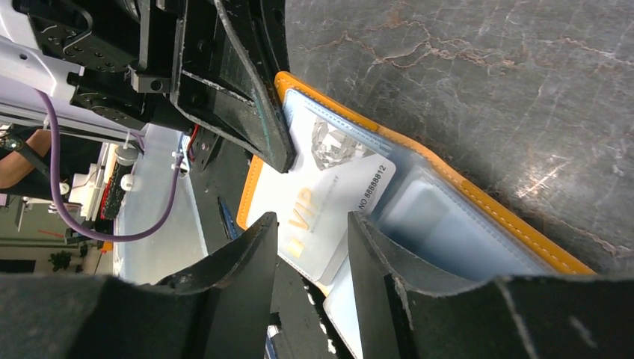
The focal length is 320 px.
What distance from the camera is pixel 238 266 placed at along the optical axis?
0.270ft

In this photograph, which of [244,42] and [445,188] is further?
[244,42]

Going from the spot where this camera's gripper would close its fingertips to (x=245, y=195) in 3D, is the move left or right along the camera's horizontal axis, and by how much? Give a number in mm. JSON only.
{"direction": "left", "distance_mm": 40}

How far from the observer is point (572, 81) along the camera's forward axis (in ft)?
0.411

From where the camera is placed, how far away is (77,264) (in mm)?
5806

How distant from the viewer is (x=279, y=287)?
0.814 ft

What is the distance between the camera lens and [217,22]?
17.0cm

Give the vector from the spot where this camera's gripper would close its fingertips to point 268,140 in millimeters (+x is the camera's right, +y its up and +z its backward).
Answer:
(-22, 37, -10)

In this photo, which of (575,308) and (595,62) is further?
(595,62)

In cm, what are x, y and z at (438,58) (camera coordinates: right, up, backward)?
(6.7, 6.6, -17.4)

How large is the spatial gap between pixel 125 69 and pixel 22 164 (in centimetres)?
125.9

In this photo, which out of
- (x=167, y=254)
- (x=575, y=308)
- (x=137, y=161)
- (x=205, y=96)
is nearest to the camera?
(x=575, y=308)

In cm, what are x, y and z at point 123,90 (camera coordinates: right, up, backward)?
(-21.3, 10.0, -35.5)

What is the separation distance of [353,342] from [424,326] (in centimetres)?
10.7

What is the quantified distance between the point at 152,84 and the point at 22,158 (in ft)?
4.574

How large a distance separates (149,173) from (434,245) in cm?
64.6

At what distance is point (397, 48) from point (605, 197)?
0.133 metres

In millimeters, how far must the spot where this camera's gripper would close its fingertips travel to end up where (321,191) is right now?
13

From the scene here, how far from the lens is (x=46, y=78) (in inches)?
12.56

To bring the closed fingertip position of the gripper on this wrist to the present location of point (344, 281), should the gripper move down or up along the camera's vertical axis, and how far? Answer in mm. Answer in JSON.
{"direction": "down", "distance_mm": 31}

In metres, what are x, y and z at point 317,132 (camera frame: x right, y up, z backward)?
(0.001, 0.022, -0.145)

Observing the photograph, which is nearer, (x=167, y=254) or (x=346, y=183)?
(x=346, y=183)

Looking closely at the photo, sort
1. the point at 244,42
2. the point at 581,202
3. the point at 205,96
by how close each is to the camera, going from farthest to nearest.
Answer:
the point at 205,96
the point at 244,42
the point at 581,202

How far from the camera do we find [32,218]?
4194 millimetres

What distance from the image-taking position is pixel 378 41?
212 mm

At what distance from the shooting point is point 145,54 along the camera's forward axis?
0.569ft

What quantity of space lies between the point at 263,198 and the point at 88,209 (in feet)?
4.519
